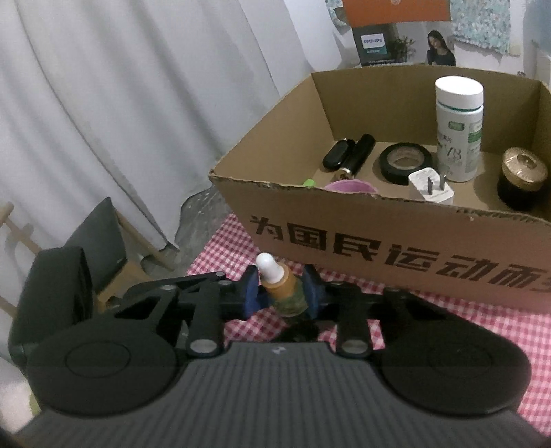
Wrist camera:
Which sits in front relative to the camera, the wooden chair near <114, 248> or point <294, 76>?
=> Going with the wooden chair near <114, 248>.
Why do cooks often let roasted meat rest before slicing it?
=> Resting helps the meat hold on to its juices when it is cut.
Give the depth of point <485, 126> relative to the camera. A rough figure will do.
=> It's roughly 22 cm from the lens.
Find the distance between point <379, 151> and the camera. A rough figure will do.
=> It's 32 cm away.
Could you estimate how far point <195, 175> is from the camera? A rough figure will do.
=> About 120 cm.
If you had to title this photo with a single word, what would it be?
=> Gripping
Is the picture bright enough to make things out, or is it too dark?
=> Bright enough
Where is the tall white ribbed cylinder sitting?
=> Inside the open box
